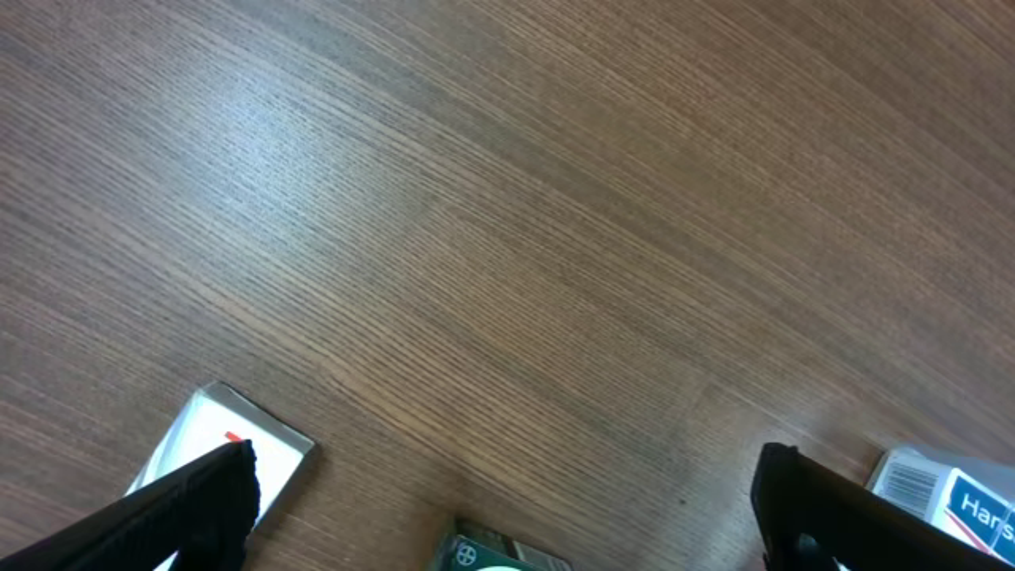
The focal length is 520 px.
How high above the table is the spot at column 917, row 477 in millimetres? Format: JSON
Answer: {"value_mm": 28}
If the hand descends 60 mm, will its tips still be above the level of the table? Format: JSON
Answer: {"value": true}
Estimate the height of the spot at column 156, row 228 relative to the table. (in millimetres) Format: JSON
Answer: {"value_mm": 0}
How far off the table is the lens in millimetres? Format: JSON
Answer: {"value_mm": 244}
